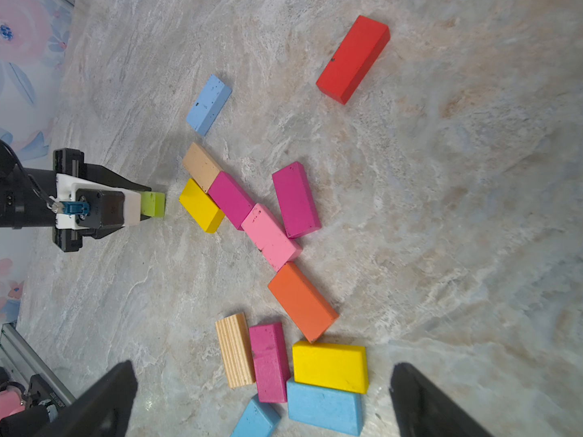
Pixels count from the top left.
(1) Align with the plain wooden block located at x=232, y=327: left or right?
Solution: left
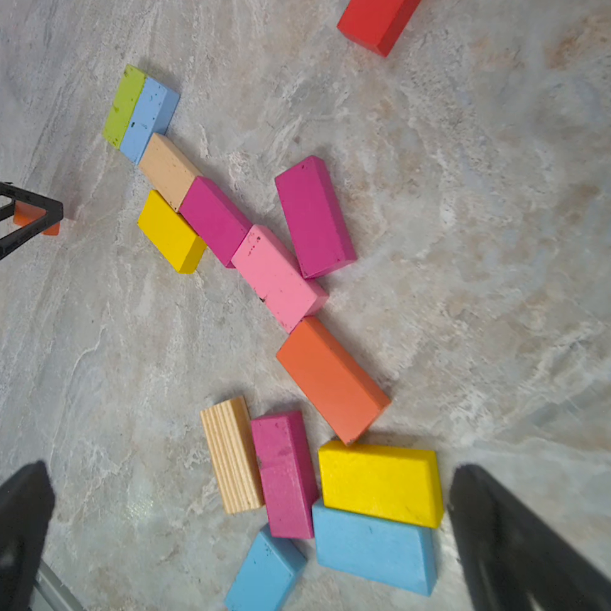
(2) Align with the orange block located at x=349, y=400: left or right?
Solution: right
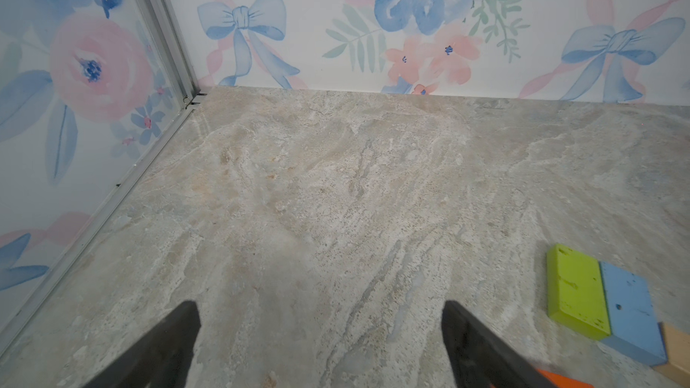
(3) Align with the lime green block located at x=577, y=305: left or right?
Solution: right
